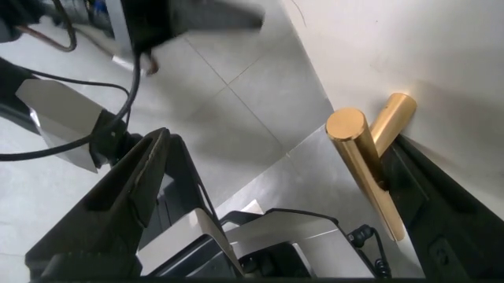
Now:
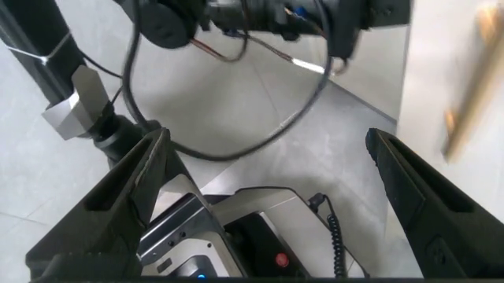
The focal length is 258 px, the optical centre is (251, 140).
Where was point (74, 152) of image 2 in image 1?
[66, 193]
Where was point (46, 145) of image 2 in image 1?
[37, 190]
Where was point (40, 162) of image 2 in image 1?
[35, 204]
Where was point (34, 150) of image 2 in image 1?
[26, 195]
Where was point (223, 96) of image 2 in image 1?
[220, 129]
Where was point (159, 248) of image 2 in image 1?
out of view
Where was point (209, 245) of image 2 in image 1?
out of view
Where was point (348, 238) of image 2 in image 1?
out of view
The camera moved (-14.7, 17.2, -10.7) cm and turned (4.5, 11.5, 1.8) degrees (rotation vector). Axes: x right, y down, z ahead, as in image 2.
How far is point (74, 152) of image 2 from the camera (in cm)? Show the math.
In image 1: (66, 193)
Lens distortion: small
Corrected for the turn = (66, 193) rotated by (-4.5, -11.5, -1.8) degrees = (-30, 235)
Shift in x = -30 - 74 = -104 px
Pixels from centre = -30 - 251 = -281 px
Depth = (focal length * move right - pixels from centre * move ahead) / shift = (258 * (-14.7) - (-281) * (-10.7)) / (-104) = (-3792.6 - 3006.7) / (-104) = -6799.3 / (-104) = 65.4 cm
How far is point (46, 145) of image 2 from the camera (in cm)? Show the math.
In image 1: (37, 190)
Lens distortion: small
Corrected for the turn = (37, 190) rotated by (-4.5, -11.5, -1.8) degrees = (-74, 235)
Shift in x = -74 - 46 = -120 px
Pixels from centre = -74 - 251 = -325 px
Depth = (focal length * move right - pixels from centre * move ahead) / shift = (258 * (-14.7) - (-325) * (-10.7)) / (-120) = (-3792.6 - 3477.5) / (-120) = -7270.1 / (-120) = 60.6 cm
